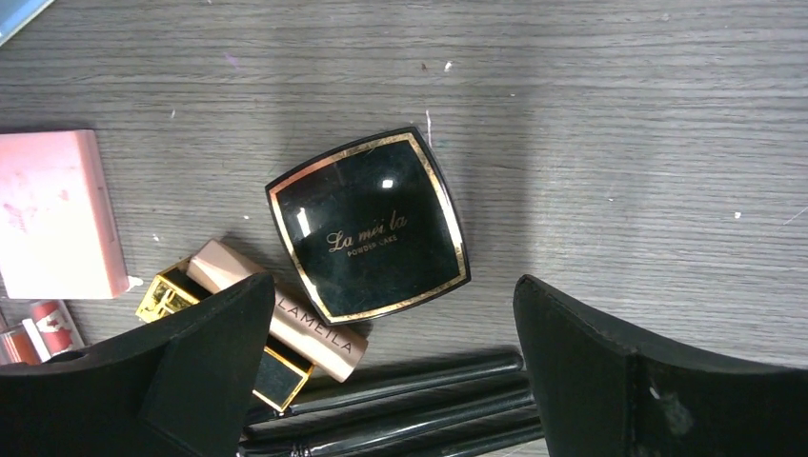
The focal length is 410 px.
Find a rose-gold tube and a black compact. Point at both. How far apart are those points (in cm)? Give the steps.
Rose-gold tube: pixel (332, 347), depth ≈ 16.9 cm
Black compact: pixel (360, 204), depth ≈ 15.1 cm
Gap across the image ≈ 5.9 cm
Depth gap = 16.9 - 15.1 = 1.8 cm
Straight-line distance = √(gap across the image² + depth gap²) = √(5.9² + 1.8²) = 6.2 cm
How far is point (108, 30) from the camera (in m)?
0.16
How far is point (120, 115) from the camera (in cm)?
17.1
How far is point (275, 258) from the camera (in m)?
0.18
